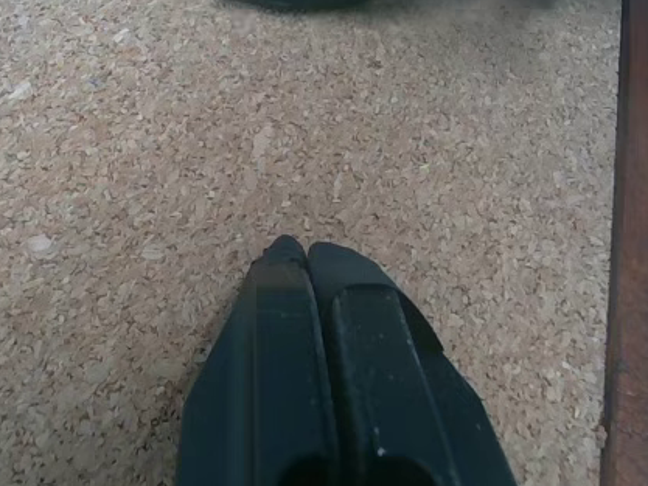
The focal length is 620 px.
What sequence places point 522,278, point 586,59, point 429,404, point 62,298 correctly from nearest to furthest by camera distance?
point 429,404
point 62,298
point 522,278
point 586,59

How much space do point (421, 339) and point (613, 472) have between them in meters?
0.046

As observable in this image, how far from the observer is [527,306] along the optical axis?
113 millimetres

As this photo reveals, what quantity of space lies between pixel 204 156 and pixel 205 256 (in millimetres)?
22

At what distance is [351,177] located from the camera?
120mm

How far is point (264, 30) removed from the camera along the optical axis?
13.6 cm

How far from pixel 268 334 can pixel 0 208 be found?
60 millimetres

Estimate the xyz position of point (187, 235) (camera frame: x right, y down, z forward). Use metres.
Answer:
(-0.024, -0.001, 0.106)

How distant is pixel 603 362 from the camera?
0.361 feet

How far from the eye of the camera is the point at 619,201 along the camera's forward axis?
12.9 centimetres

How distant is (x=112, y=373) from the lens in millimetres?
91

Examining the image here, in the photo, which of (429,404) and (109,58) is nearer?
(429,404)

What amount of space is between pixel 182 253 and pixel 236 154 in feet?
0.079

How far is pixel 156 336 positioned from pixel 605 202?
0.303 ft

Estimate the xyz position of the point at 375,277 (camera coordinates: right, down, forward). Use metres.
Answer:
(0.007, 0.005, 0.090)

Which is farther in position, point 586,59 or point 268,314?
point 586,59

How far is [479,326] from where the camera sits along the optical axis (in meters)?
0.109

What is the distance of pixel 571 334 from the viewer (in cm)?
11.2

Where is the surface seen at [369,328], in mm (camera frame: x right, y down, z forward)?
(5, 10, 74)

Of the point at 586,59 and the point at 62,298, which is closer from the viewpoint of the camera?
the point at 62,298

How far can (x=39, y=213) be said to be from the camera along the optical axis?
102 millimetres

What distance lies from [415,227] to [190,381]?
0.050 metres

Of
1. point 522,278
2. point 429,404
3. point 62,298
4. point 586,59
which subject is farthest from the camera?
point 586,59
